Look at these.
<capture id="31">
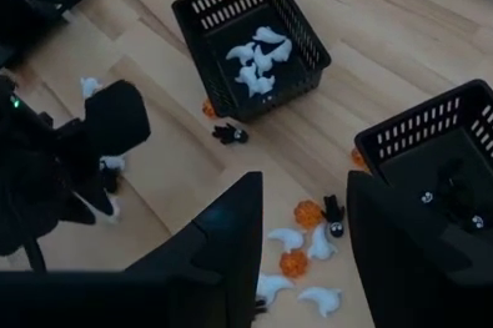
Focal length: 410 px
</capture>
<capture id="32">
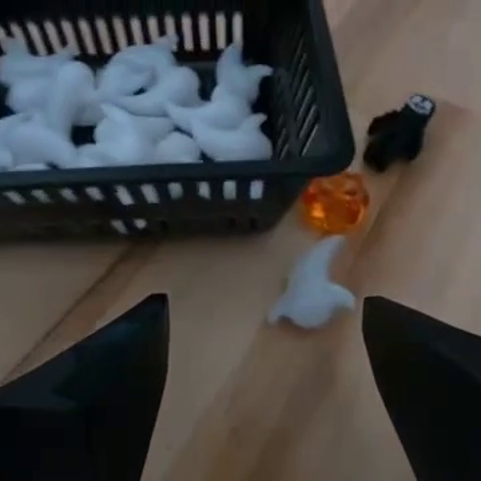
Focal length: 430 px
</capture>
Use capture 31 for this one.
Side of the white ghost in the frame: right.
